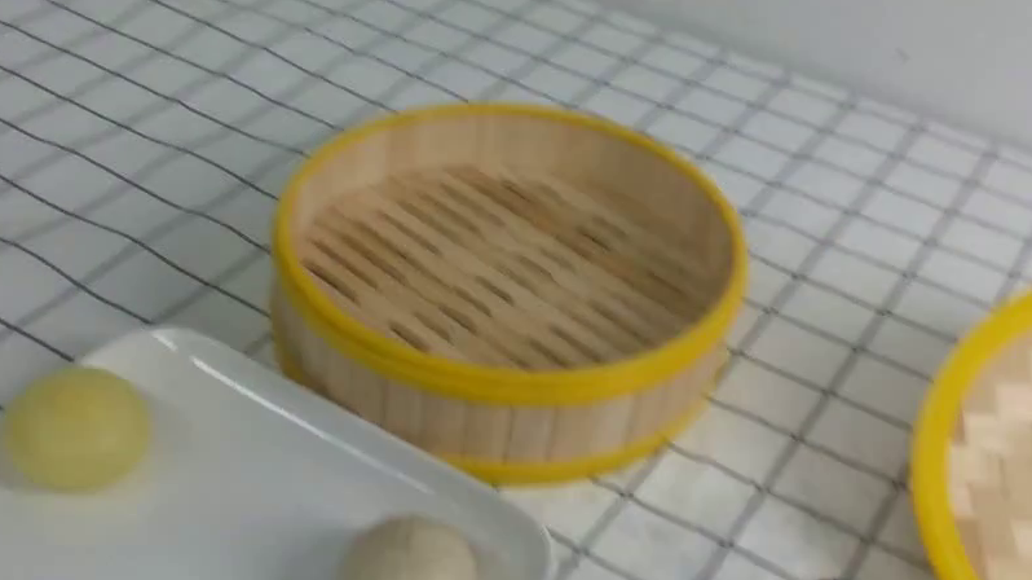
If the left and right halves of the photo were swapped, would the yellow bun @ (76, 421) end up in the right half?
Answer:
yes
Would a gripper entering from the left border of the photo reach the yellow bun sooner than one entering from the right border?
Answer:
yes
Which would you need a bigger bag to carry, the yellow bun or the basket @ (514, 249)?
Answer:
the basket
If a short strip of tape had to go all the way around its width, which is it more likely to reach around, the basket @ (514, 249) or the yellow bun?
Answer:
the yellow bun
